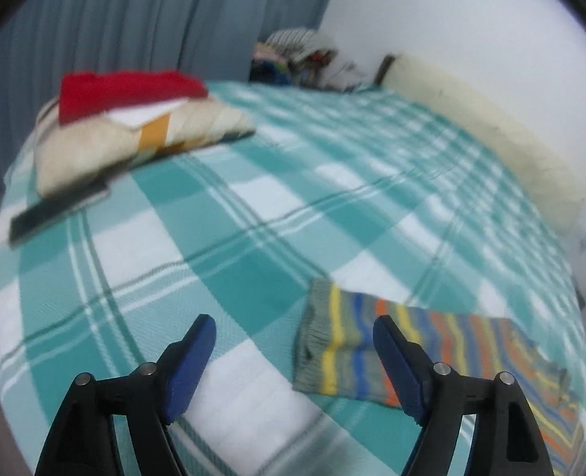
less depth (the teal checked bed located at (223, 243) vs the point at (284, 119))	teal checked bed located at (223, 243)
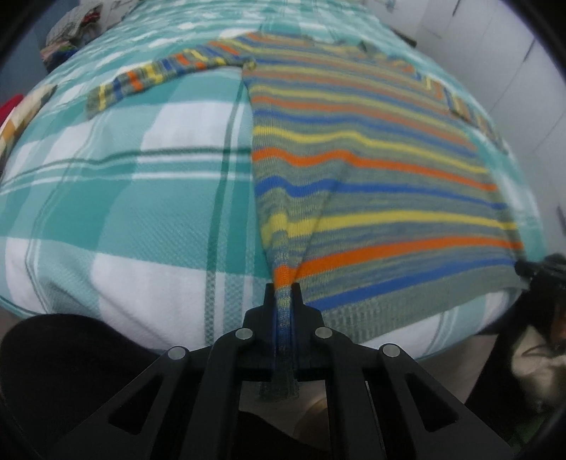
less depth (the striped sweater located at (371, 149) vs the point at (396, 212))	point at (396, 212)
